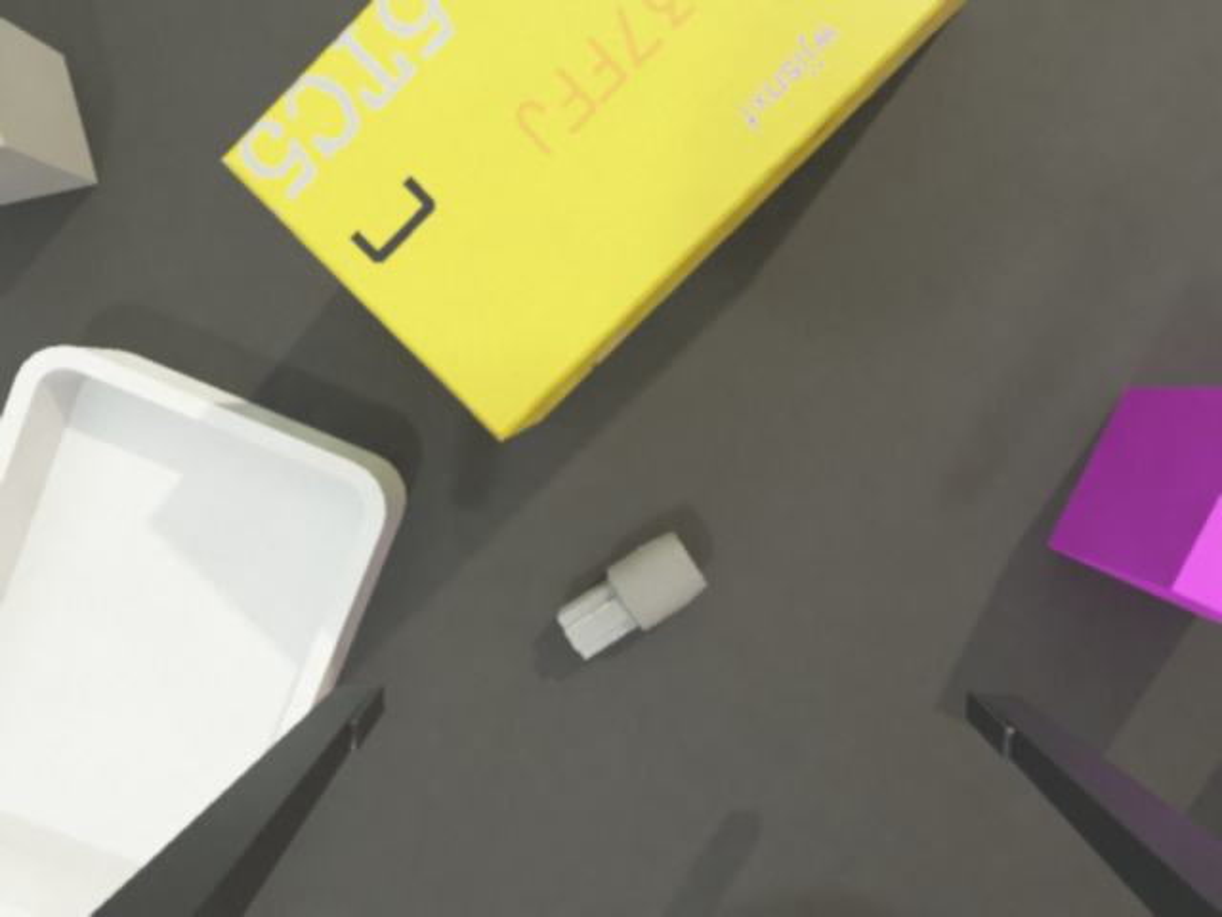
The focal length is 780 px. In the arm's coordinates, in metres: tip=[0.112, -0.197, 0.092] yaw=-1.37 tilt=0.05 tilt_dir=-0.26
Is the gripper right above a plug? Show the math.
Plug: pixel (632, 595)
Going straight down, the gripper lands at: (656, 620)
Error right in the image ≈ -0.006 m
Error up in the image ≈ 0.009 m
Image right, in the arm's axes = (cos(yaw), sin(yaw)) = (cos(-1.37), sin(-1.37)) = (0.199, -0.980)
Image up, in the arm's axes = (-sin(yaw), cos(yaw)) = (0.980, 0.199)
Move = error right × image right + error up × image up = -0.006 × (0.199, -0.980) + 0.009 × (0.980, 0.199) = (0.008, 0.008) m
Goal = tip + move = (0.112, -0.197) + (0.008, 0.008) = (0.120, -0.189) m
Length of the move = √(0.008² + 0.008²) = 0.011 m
Lined up (within 0.02 m)? 0.011 < 0.02, so yes
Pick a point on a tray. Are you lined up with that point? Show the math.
Tray: pixel (159, 606)
Going straight down, the gripper lands at: (656, 620)
Error right in the image ≈ -0.119 m
Error up in the image ≈ 0.004 m
Image right, in the arm's axes = (cos(yaw), sin(yaw)) = (cos(-1.37), sin(-1.37)) = (0.199, -0.980)
Image up, in the arm's axes = (-sin(yaw), cos(yaw)) = (0.980, 0.199)
Move = error right × image right + error up × image up = -0.119 × (0.199, -0.980) + 0.004 × (0.980, 0.199) = (-0.020, 0.117) m
Goal = tip + move = (0.112, -0.197) + (-0.020, 0.117) = (0.092, -0.080) m
Length of the move = √((-0.020)² + 0.117²) = 0.119 m
Lined up (within 0.02 m)? 0.119 ≥ 0.02, so no
